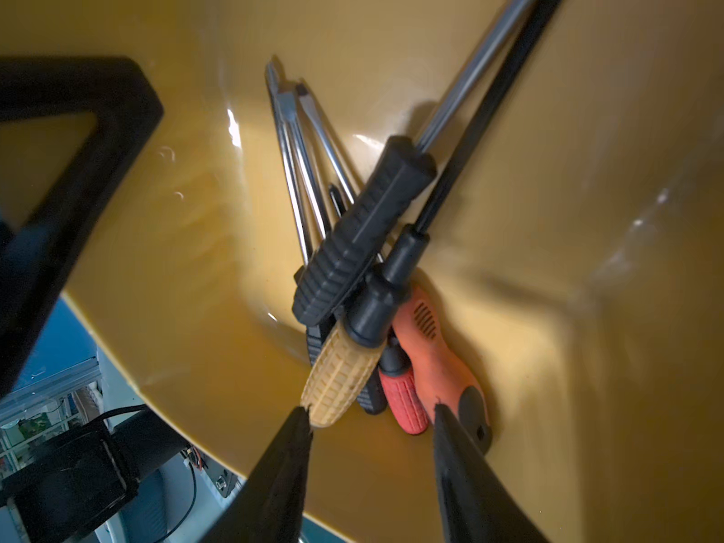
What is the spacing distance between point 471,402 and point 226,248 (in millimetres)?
128

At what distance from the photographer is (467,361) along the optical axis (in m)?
0.141

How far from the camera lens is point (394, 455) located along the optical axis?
15.4 centimetres

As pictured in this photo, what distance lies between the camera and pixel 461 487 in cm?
7.2

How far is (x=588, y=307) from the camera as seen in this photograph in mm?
101

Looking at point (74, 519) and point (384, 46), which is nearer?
point (384, 46)

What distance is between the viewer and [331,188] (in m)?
0.118

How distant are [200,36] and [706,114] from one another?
14.4cm

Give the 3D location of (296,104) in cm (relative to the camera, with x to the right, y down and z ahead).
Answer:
(-2.3, -5.4, 10.5)

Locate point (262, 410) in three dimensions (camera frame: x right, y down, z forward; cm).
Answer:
(-5.1, 6.6, 15.7)

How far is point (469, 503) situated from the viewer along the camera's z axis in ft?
0.221

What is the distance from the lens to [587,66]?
0.243 ft

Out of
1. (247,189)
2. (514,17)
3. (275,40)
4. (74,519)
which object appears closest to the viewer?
(514,17)

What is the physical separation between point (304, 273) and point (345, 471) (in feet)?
0.301

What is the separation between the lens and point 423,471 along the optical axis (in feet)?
0.495

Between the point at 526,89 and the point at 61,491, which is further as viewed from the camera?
the point at 61,491

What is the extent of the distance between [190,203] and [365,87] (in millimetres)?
83
